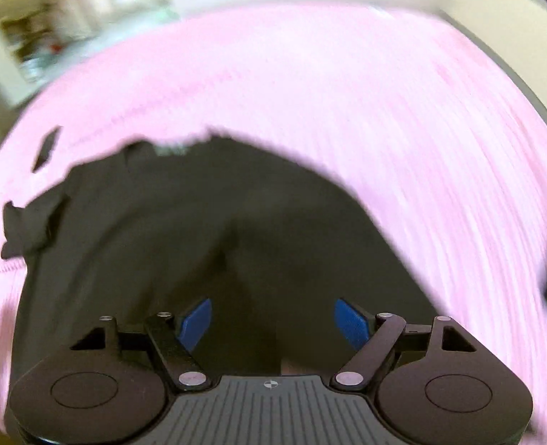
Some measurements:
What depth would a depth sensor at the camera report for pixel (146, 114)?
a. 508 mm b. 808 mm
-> a
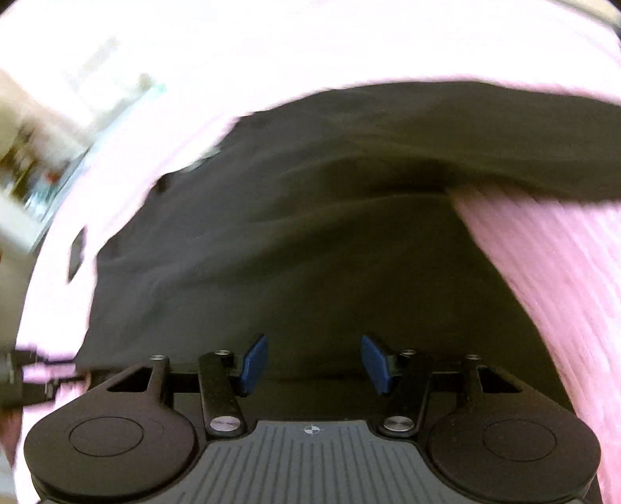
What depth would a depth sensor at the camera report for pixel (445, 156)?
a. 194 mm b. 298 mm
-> a
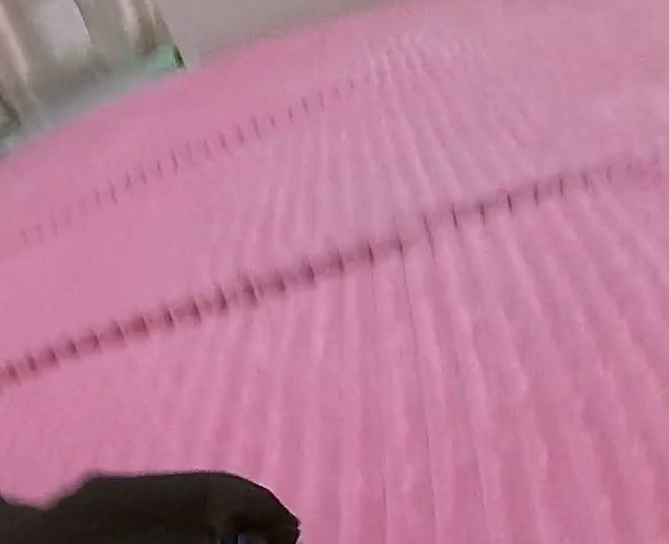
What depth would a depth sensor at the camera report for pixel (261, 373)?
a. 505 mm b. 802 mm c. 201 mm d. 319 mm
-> d
